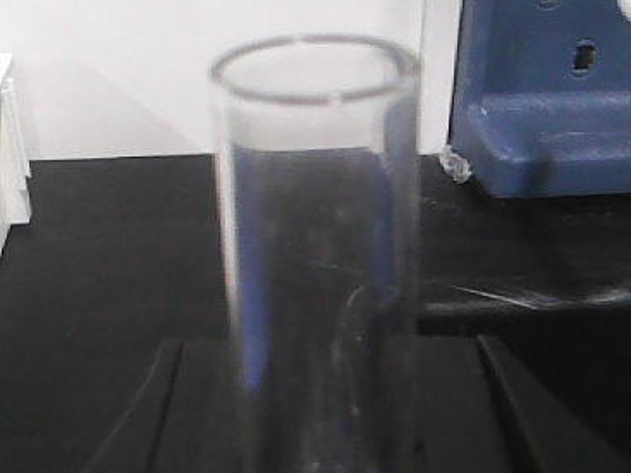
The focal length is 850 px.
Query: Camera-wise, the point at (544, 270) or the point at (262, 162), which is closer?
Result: point at (262, 162)
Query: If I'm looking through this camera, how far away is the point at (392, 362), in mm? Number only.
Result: 93
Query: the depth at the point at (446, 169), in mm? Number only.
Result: 650
